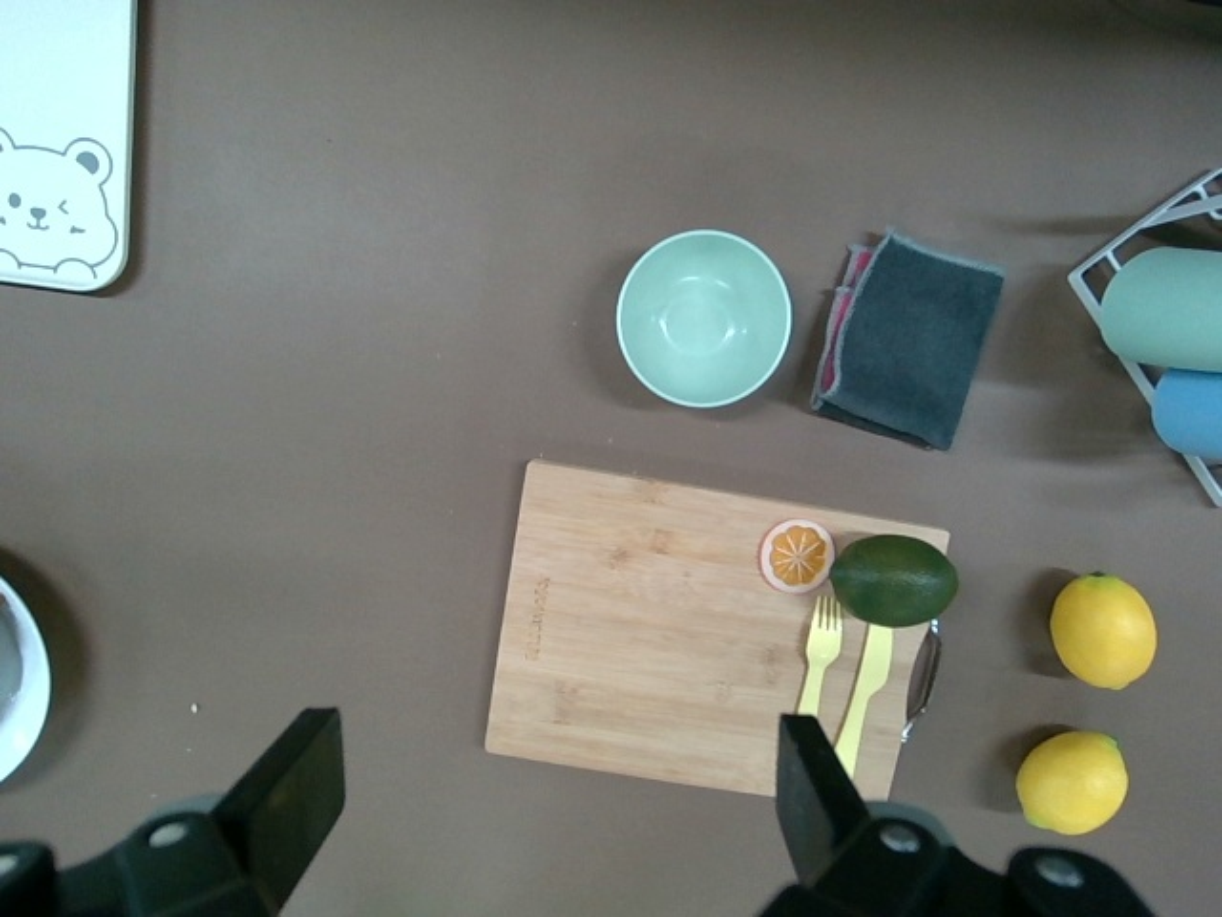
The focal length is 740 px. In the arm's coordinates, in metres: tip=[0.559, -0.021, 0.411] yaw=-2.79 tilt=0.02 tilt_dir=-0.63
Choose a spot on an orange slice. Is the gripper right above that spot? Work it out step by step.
Orange slice: pixel (795, 553)
Where the gripper would land: (601, 486)
Gap right in the image ≈ 0.147 m
Gap up in the image ≈ -0.053 m
Image right, in the arm's axes = (cos(yaw), sin(yaw)) = (cos(-2.79), sin(-2.79)) = (-0.939, -0.344)
Image up, in the arm's axes = (-sin(yaw), cos(yaw)) = (0.344, -0.939)
Move = gap right × image right + gap up × image up = 0.147 × (-0.939, -0.344) + (-0.053) × (0.344, -0.939) = (-0.156, -0.001) m
Goal = tip + move = (0.559, -0.021) + (-0.156, -0.001) = (0.403, -0.022) m
Distance to move = √((-0.156)² + (-0.001)²) = 0.156 m
Lined up (within 0.02 m)? 0.156 ≥ 0.02, so no
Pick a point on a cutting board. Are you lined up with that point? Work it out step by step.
Cutting board: pixel (652, 660)
Where the gripper would land: (601, 486)
Gap right in the image ≈ 0.038 m
Gap up in the image ≈ -0.138 m
Image right, in the arm's axes = (cos(yaw), sin(yaw)) = (cos(-2.79), sin(-2.79)) = (-0.939, -0.344)
Image up, in the arm's axes = (-sin(yaw), cos(yaw)) = (0.344, -0.939)
Move = gap right × image right + gap up × image up = 0.038 × (-0.939, -0.344) + (-0.138) × (0.344, -0.939) = (-0.083, 0.117) m
Goal = tip + move = (0.559, -0.021) + (-0.083, 0.117) = (0.476, 0.096) m
Distance to move = √((-0.083)² + 0.117²) = 0.143 m
Lined up (within 0.02 m)? 0.143 ≥ 0.02, so no
